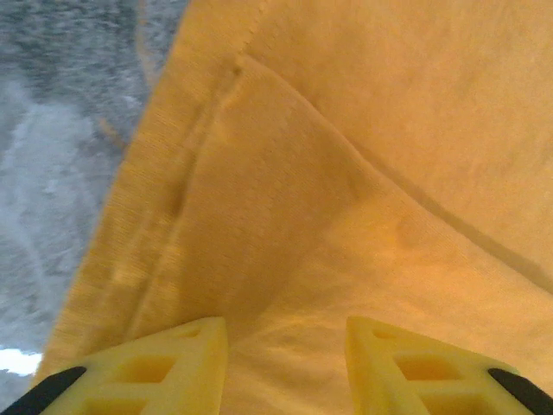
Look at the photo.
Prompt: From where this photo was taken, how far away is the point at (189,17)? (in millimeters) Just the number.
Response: 83

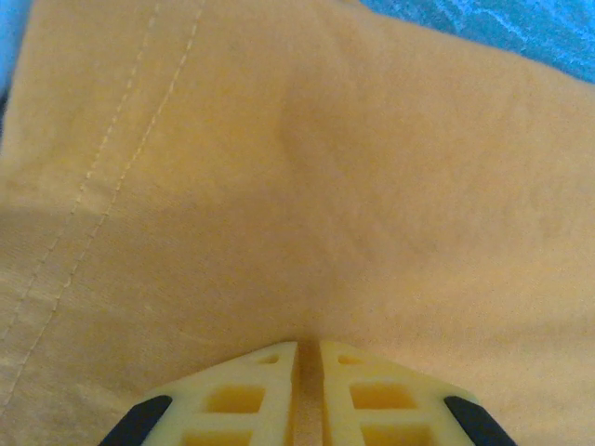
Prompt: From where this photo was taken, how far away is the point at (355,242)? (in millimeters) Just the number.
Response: 101

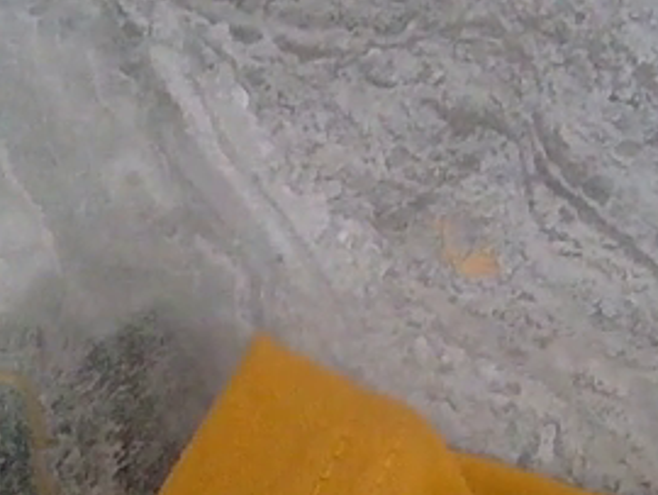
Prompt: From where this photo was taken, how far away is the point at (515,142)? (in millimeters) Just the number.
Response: 146

